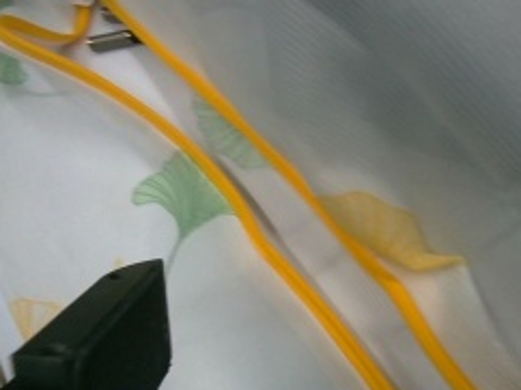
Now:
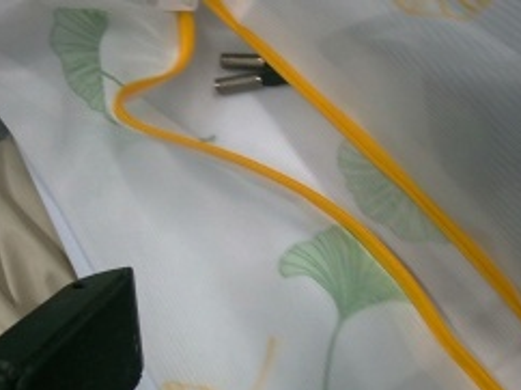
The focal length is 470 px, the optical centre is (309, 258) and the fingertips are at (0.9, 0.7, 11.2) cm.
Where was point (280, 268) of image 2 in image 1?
[134, 198]
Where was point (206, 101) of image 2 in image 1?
[82, 58]
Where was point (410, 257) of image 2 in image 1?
[247, 182]
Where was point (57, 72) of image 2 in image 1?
out of view
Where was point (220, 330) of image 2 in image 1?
[73, 255]
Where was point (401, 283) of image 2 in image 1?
[229, 199]
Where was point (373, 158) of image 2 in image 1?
[214, 103]
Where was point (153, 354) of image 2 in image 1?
[9, 276]
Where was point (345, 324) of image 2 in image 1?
[183, 242]
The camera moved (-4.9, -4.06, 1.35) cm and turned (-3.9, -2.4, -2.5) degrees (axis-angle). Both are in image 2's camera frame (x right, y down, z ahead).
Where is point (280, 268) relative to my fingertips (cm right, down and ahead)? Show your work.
In image 1: (134, 198)
Lens distortion: small
Without the rotation = (134, 198) rotated by (3.9, 2.4, 2.5) degrees = (158, 159)
Parallax in x = 158 − 280 = -122 px
Pixels from centre = 158 − 309 = -151 px
Depth = (focal length × move right − pixels from centre × move ahead) ÷ parallax = (470 × (-4.9) − (-151) × 1.35) ÷ (-122) = (-2303 − (-203.85)) ÷ (-122) = -2099.15 ÷ (-122) = 17.2 cm
Right of the camera = (x − centre x) × depth ÷ focal length = (280 − 309) × 17.2 ÷ 470 = -1.1 cm
Down from the camera = (y − centre y) × depth ÷ focal length = (268 − 258) × 17.2 ÷ 470 = 0.4 cm
Offset = (right, down, depth) − fingertips = (-1.1, 0.4, 17.2) − (0.9, 0.7, 11.2) = (-2.0, -0.3, 6.0) cm
Between the fingers? no
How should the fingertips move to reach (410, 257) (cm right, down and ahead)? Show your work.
In image 1: (247, 182)
Lens distortion: small
Without the rotation = (247, 182) rotated by (3.9, 2.4, 2.5) degrees = (270, 147)
Parallax in x = 270 − 410 = -140 px
Pixels from centre = 270 − 309 = -39 px
Depth = (focal length × move right − pixels from centre × move ahead) ÷ parallax = (470 × (-4.9) − (-39) × 1.35) ÷ (-140) = (-2303 − (-52.65)) ÷ (-140) = -2250.35 ÷ (-140) = 16.1 cm
Right of the camera = (x − centre x) × depth ÷ focal length = (410 − 309) × 16.1 ÷ 470 = 3.5 cm
Down from the camera = (y − centre y) × depth ÷ focal length = (257 − 258) × 16.1 ÷ 470 = 0.0 cm
Offset = (right, down, depth) − fingertips = (3.5, 0.0, 16.1) − (0.9, 0.7, 11.2) = (2.6, -0.7, 4.9) cm
Between the fingers? no
